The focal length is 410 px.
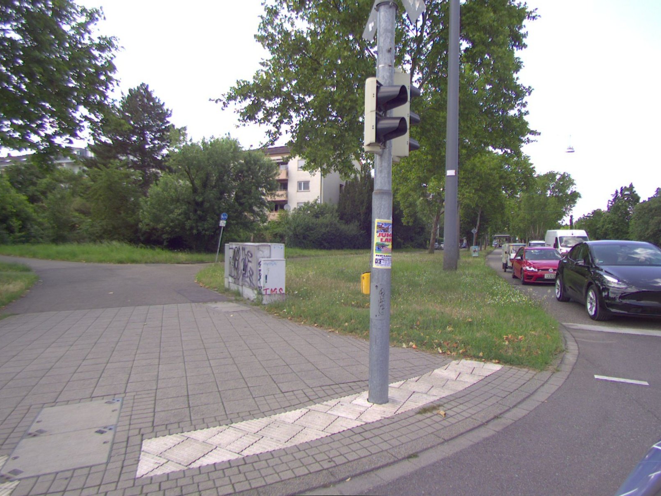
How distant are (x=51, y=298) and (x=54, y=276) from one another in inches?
240

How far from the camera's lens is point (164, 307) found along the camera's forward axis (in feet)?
30.2

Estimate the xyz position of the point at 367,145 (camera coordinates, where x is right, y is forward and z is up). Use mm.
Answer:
(339, 3665, 884)

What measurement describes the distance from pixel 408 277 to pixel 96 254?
1834 centimetres

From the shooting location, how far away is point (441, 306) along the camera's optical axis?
8.33 m

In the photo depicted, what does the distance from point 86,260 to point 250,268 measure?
53.4 ft

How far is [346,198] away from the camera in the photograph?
53.1 m

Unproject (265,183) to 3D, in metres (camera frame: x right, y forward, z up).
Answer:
(-5.16, 32.36, 4.90)

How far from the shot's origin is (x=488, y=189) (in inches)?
1681

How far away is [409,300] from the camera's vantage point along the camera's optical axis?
9159 mm

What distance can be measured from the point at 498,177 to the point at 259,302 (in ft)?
108

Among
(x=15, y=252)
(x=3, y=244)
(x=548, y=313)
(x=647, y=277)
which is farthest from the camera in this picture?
(x=3, y=244)

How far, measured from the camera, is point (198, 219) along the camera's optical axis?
28.5 metres

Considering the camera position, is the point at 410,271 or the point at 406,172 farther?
the point at 406,172

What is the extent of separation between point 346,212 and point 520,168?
20772mm

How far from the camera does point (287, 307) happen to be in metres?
8.70

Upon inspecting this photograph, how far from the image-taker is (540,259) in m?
15.8

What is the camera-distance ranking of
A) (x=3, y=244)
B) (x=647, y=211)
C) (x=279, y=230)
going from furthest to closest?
(x=647, y=211) > (x=279, y=230) > (x=3, y=244)

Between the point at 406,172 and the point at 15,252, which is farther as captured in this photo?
the point at 15,252

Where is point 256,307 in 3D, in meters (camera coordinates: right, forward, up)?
(-1.68, 9.36, -1.29)

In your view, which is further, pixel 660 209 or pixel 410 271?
pixel 660 209

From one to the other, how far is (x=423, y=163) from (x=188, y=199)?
16.3 metres

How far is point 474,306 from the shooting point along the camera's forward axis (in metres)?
7.29
